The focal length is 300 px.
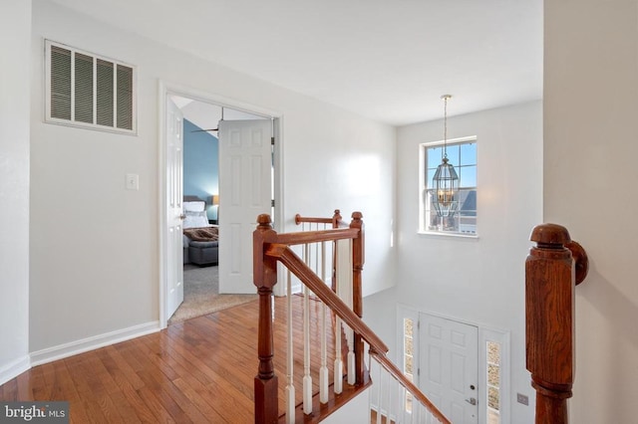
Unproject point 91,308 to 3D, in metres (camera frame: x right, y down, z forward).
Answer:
(-1.65, 0.70, 2.18)

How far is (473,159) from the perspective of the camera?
179 inches

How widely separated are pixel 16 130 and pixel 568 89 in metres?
2.74

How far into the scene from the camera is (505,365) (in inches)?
163

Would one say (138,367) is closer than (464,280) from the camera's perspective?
Yes

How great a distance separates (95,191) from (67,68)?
86 cm

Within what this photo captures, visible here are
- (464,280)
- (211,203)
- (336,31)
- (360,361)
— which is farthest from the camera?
(211,203)

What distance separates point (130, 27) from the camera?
2285 mm

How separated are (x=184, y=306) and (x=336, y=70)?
2.91 m

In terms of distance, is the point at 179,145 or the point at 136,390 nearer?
the point at 136,390

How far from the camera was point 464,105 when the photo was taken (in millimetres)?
4059

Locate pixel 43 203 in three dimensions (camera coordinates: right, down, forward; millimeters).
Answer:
(-1824, -56, 1986)

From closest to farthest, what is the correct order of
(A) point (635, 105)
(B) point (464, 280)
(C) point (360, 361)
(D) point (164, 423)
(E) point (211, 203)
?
(A) point (635, 105) → (D) point (164, 423) → (C) point (360, 361) → (B) point (464, 280) → (E) point (211, 203)

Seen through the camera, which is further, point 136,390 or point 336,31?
point 336,31

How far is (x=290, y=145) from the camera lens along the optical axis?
140 inches

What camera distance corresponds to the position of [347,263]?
1.90 meters

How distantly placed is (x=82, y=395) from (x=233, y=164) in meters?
2.53

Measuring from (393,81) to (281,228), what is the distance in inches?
80.6

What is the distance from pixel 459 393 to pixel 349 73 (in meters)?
4.82

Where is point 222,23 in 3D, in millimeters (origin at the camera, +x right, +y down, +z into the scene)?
(-726, -1426, 2266)

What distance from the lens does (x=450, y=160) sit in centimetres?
479

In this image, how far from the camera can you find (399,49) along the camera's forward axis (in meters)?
2.62

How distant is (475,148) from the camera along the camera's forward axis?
4.53 meters
